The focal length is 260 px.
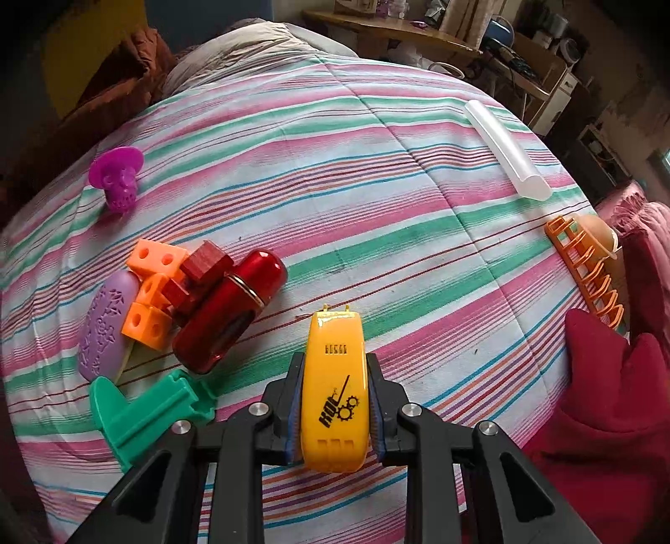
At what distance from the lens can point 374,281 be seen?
0.507ft

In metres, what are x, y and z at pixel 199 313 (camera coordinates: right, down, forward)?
(-0.067, 0.010, 0.117)

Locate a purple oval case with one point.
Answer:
[104,322]

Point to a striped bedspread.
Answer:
(377,176)

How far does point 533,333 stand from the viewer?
14.9 cm

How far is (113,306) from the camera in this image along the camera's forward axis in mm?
111

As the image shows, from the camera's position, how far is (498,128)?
0.200 m

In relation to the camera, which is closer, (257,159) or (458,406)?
(458,406)

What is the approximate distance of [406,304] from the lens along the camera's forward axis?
0.494 feet

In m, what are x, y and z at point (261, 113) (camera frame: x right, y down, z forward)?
(-0.075, -0.186, 0.212)

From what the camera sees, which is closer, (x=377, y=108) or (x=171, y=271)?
(x=171, y=271)

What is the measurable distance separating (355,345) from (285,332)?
1.93 inches

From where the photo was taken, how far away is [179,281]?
125 mm

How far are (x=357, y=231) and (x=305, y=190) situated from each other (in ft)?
0.168

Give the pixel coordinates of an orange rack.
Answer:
[586, 268]

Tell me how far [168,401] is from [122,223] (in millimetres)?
162

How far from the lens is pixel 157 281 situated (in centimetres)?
12.2

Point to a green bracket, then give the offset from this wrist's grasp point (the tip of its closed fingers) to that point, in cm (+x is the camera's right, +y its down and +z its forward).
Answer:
(142, 414), offset (-9.1, 2.0, -4.3)

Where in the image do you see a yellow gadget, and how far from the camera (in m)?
(335,389), 0.093 m

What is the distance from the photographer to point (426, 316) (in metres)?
0.149

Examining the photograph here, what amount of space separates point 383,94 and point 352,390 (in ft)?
1.061

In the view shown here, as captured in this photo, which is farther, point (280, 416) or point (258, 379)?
point (258, 379)

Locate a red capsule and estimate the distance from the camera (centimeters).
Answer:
[230,309], 12.1 centimeters
